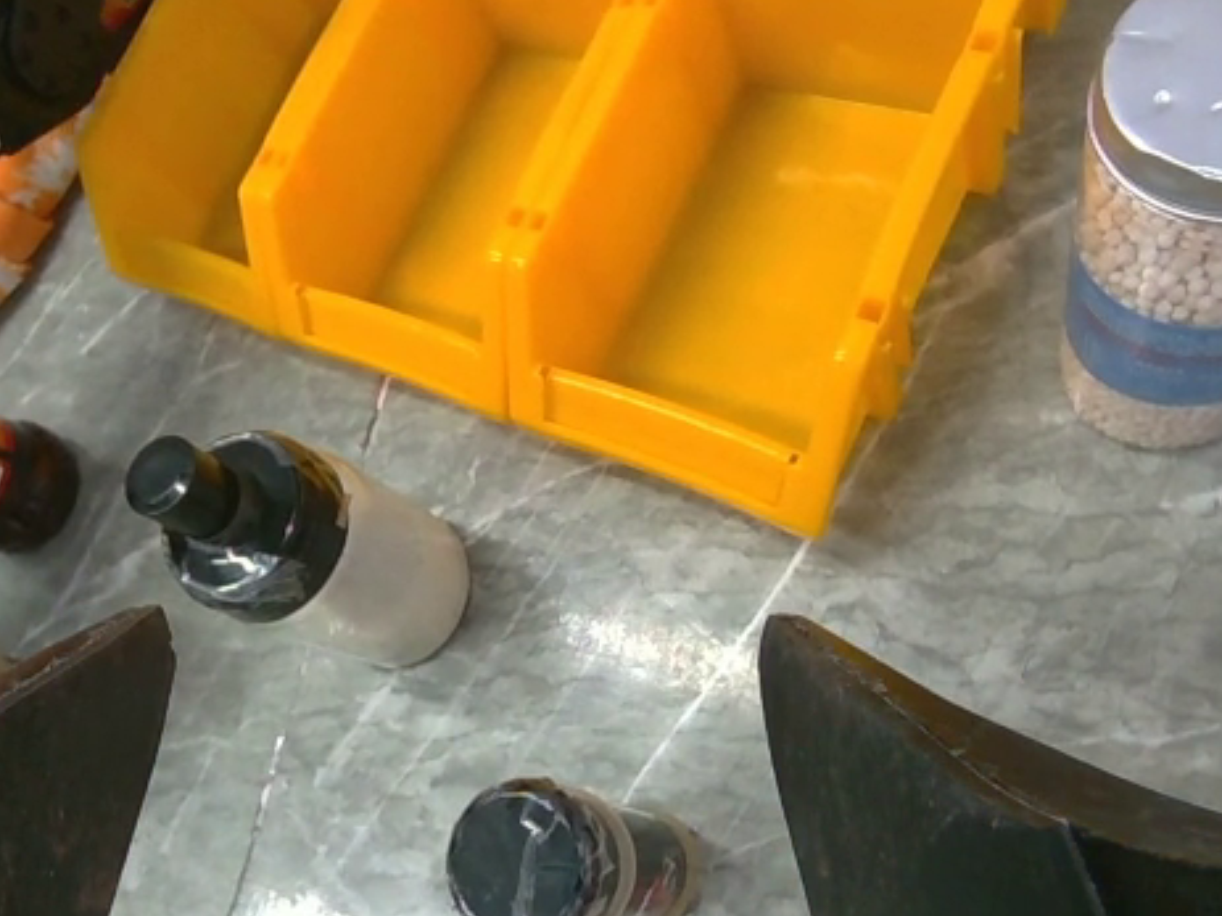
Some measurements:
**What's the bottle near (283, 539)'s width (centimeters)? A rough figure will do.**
5

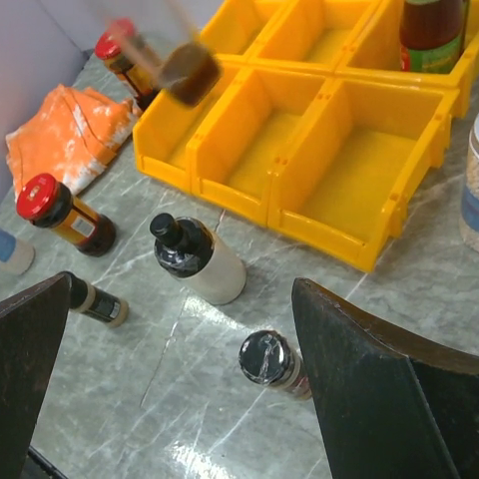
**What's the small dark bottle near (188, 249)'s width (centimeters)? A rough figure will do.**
6

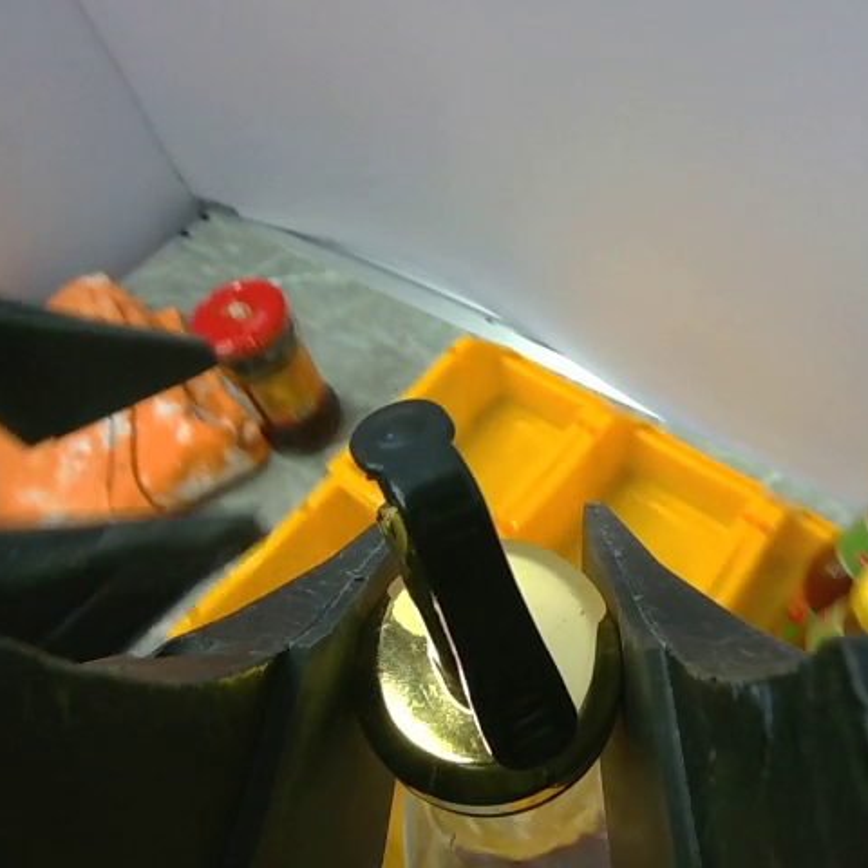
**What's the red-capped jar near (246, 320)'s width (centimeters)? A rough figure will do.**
5

